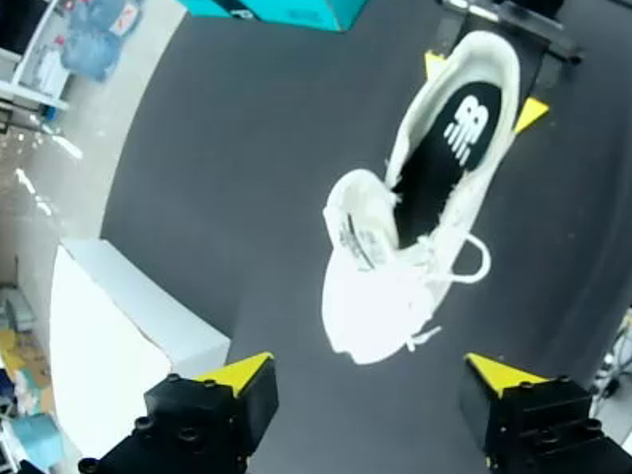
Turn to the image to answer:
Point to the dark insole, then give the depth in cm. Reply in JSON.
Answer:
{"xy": [465, 142], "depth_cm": 26.1}

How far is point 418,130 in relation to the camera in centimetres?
27.2

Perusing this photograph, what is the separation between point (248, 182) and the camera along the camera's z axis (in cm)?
37.8

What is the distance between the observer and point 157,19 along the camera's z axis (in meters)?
1.587

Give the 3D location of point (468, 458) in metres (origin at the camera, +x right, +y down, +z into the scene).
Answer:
(0.156, 0.249, 0.285)

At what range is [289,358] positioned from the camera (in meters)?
0.359

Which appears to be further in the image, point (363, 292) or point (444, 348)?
point (444, 348)

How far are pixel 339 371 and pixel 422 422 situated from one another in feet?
0.347

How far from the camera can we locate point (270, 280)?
1.203ft

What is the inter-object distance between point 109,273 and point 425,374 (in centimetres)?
40.4

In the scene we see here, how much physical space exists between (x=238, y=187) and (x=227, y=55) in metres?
0.190

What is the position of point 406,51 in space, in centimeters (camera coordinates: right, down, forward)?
(9.0, -20.0, 31.3)

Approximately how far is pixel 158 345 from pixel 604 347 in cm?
45.6

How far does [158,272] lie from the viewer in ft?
1.416

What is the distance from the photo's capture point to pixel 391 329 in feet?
0.870

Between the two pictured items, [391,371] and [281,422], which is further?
[281,422]

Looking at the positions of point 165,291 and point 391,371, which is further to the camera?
point 165,291

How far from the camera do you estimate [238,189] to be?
0.383 meters
